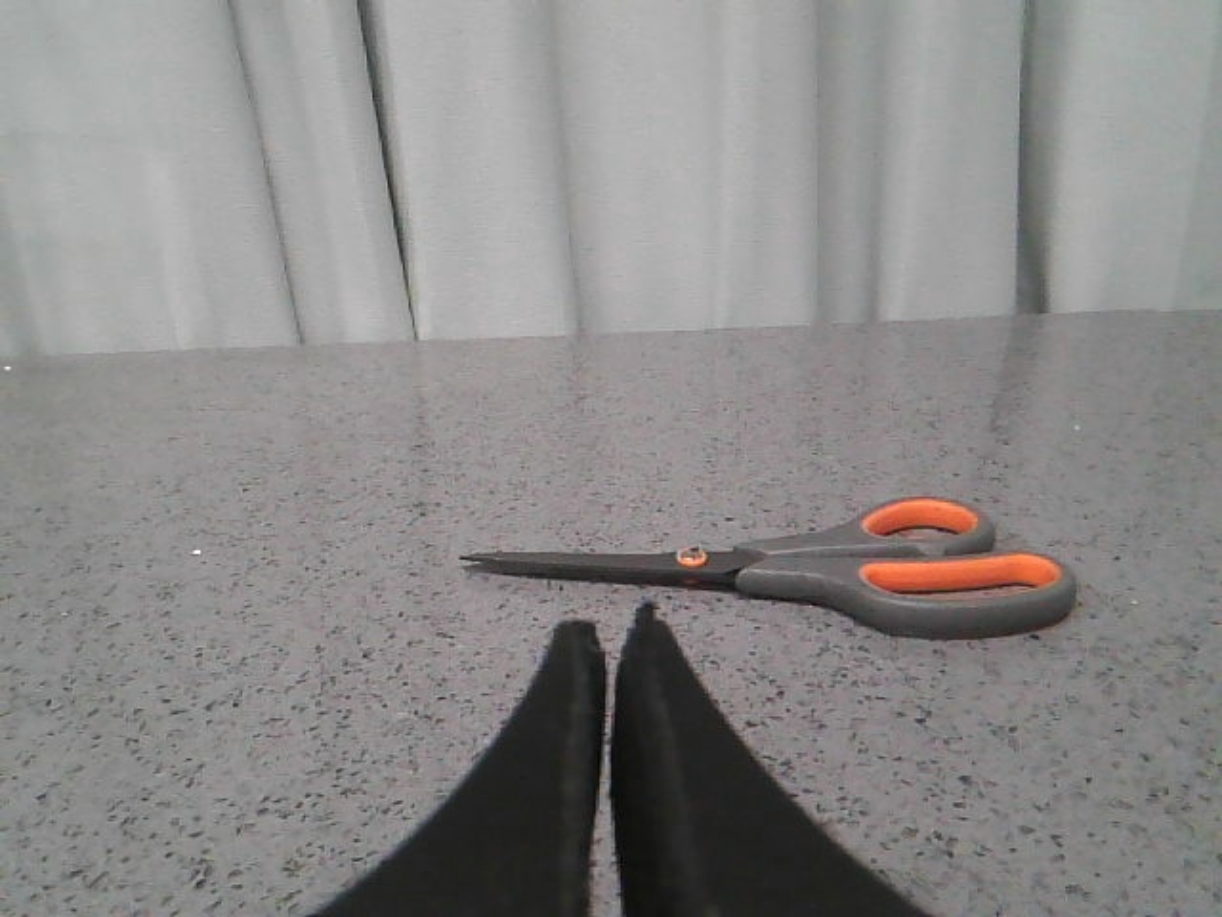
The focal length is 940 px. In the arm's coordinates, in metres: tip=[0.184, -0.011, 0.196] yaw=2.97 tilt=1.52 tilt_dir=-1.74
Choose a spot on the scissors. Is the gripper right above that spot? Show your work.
Scissors: at (802, 568)
Going straight down, the gripper lands: below the picture
Offset right in the picture ≈ 0.065 m
Offset up in the picture ≈ 0.171 m
Picture right, in the arm's axes = (cos(yaw), sin(yaw)) = (cos(2.97), sin(2.97)) = (-0.985, 0.171)
Picture up, in the arm's axes = (-sin(yaw), cos(yaw)) = (-0.171, -0.985)
Move = offset right × picture right + offset up × picture up = 0.065 × (-0.985, 0.171) + 0.171 × (-0.171, -0.985) = (-0.093, -0.157) m
New position = tip + move = (0.184, -0.011) + (-0.093, -0.157) = (0.091, -0.168) m
Length of the move = √((-0.093)² + (-0.157)²) = 0.182 m
Lined up (within 0.02 m)? 0.182 ≥ 0.02, so no
